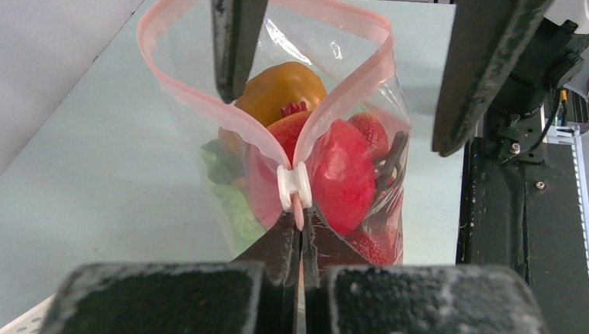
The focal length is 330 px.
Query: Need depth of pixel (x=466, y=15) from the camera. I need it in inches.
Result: Maybe 4 inches.
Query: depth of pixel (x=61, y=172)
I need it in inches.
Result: I'd say 21 inches.
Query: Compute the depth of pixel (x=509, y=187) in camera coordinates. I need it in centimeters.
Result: I'd say 41 centimeters.
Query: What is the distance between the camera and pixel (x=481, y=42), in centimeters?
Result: Somewhere near 8 centimeters.
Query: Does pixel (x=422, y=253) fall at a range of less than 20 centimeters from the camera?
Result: no
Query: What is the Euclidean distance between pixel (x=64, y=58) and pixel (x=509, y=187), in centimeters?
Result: approx 78 centimeters
